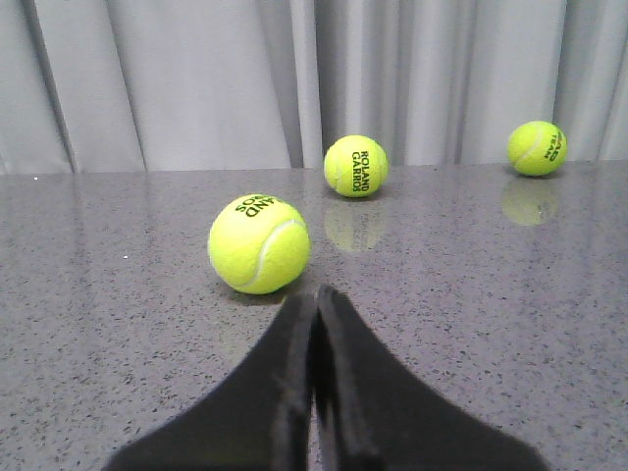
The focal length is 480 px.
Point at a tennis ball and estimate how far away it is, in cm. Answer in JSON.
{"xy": [258, 240], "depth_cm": 30.2}
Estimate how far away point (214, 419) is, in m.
0.065
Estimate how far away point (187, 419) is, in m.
0.065
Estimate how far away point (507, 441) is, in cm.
6.1
